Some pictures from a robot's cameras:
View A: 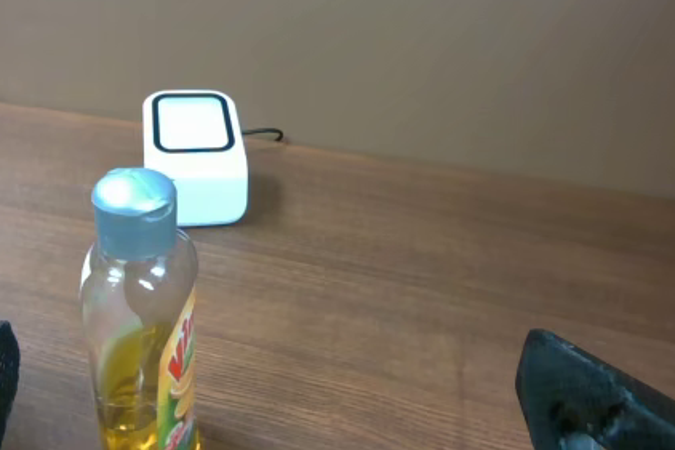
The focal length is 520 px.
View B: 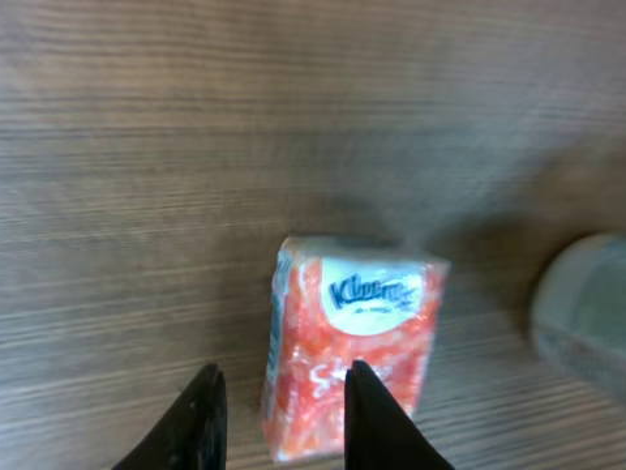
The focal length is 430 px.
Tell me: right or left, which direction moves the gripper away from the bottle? Left
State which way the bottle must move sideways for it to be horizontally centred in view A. Right
